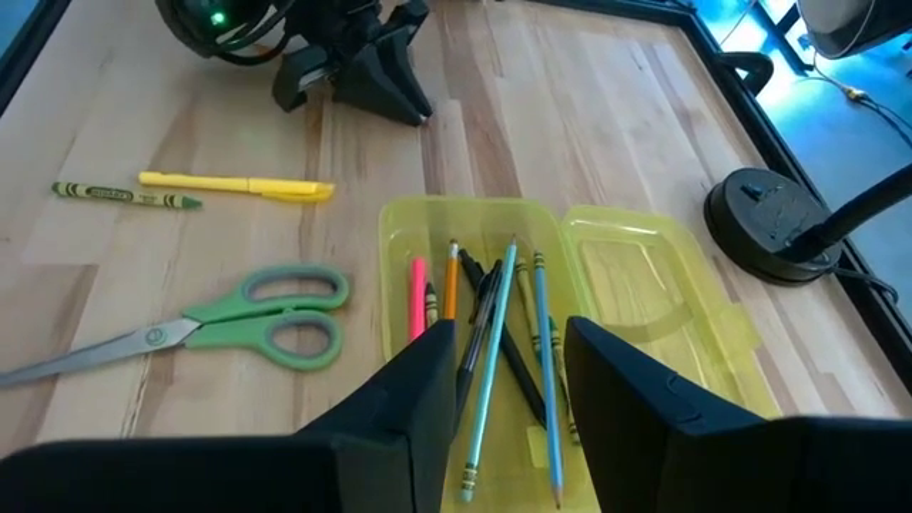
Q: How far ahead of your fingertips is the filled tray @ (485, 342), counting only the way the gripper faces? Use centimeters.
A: The filled tray @ (485, 342): 18.8 centimetres.
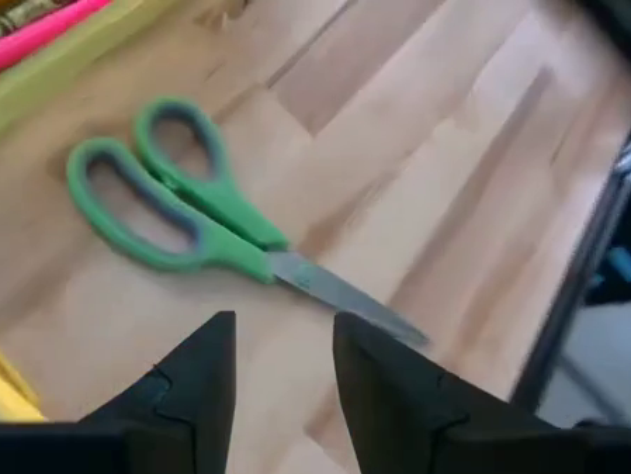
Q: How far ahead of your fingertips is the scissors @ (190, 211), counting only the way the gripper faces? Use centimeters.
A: The scissors @ (190, 211): 10.4 centimetres.
